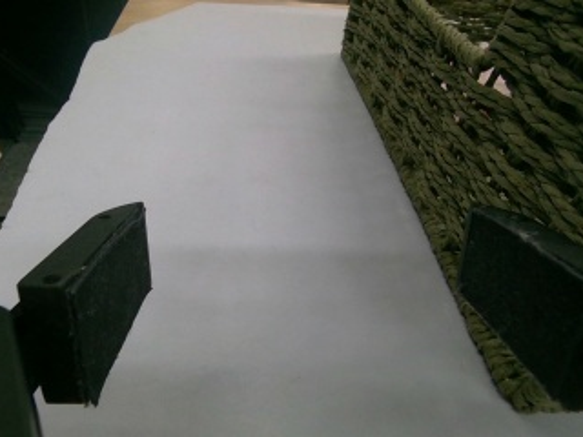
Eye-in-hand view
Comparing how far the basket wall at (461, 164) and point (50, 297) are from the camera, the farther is the basket wall at (461, 164).
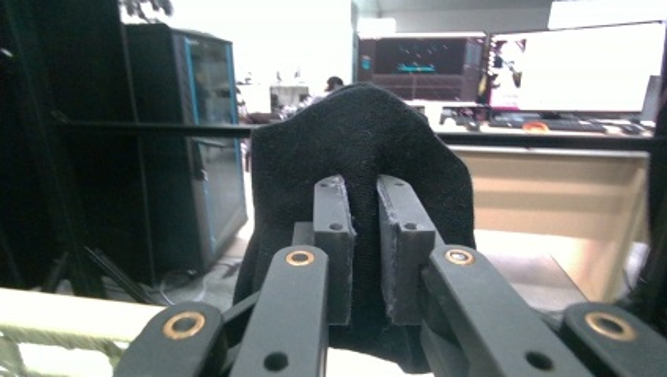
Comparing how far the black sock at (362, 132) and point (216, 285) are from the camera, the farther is point (216, 285).
